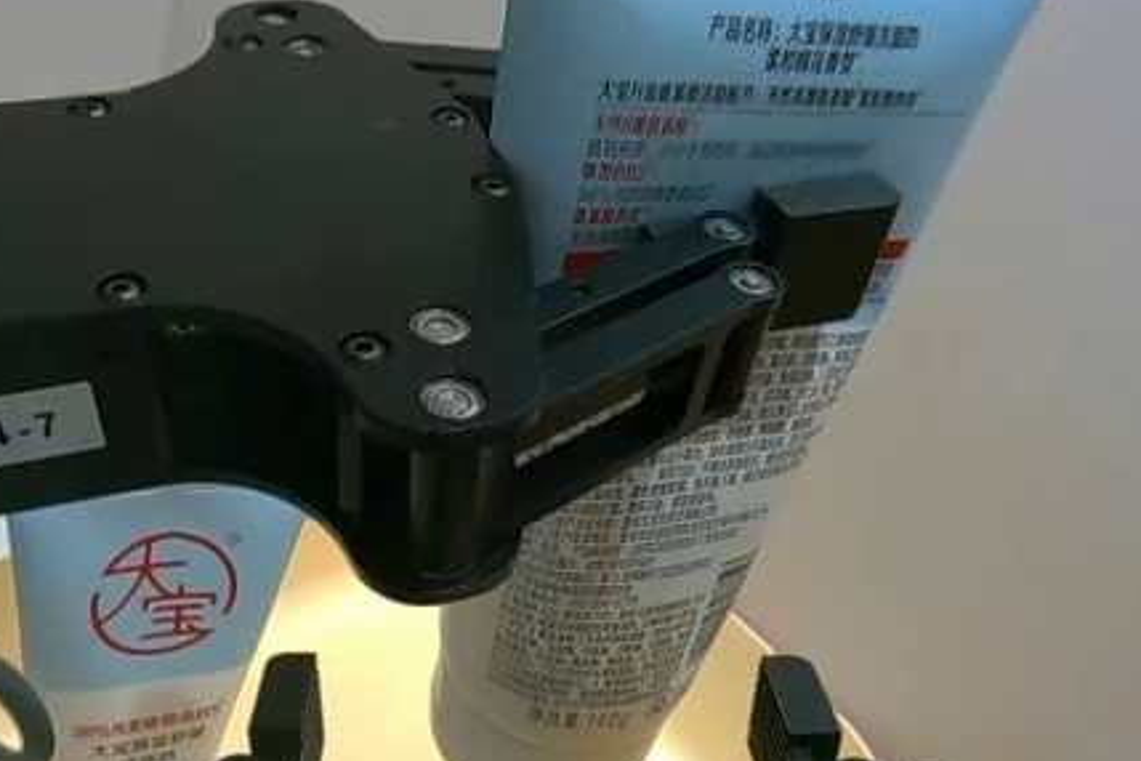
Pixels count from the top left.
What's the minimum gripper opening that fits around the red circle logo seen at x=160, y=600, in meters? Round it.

0.04 m

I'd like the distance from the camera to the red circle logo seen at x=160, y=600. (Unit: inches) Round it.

11 in

